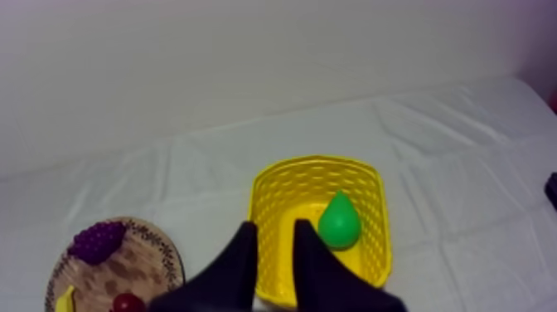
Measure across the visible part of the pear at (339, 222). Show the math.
True size ≈ 6.4 cm
Endpoints: (324, 211), (359, 237)
Size in the image = √((359 - 324)² + (237 - 211)²) = 44 px
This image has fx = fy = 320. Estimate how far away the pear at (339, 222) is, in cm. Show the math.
Depth = focal length × true size / size in the image = 320 × 6.4 / 44 = 46.5 cm
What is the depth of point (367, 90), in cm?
68.0
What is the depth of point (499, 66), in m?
0.671
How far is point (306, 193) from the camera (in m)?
0.510
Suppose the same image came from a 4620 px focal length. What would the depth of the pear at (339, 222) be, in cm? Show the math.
Depth = focal length × true size / size in the image = 4620 × 6.4 / 44 = 672.0 cm
